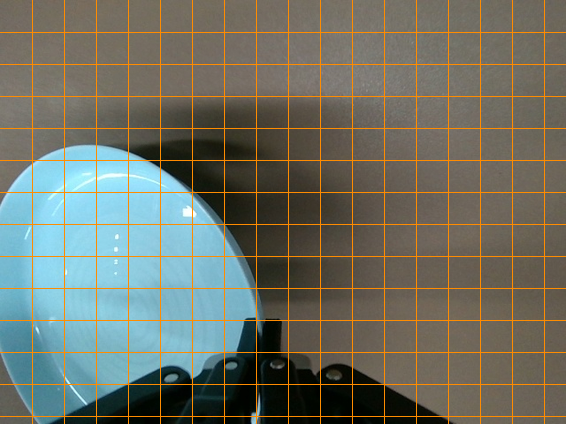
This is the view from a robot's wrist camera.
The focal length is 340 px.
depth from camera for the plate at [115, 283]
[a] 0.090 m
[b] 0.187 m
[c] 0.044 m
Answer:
b
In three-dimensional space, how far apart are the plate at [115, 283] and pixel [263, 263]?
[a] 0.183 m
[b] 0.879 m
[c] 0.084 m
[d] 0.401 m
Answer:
c
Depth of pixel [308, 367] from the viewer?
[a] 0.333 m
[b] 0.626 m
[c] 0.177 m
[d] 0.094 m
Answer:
c
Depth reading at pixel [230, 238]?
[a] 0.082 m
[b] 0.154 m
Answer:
b
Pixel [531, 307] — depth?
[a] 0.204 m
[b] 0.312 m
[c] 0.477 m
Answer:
a
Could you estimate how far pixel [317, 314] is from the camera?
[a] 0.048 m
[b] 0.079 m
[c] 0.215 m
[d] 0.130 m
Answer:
c
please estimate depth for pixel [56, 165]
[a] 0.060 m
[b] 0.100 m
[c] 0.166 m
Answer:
c
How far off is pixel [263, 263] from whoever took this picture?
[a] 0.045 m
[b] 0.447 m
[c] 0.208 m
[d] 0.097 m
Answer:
c
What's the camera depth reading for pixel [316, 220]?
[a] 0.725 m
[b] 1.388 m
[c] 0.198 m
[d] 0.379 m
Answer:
c
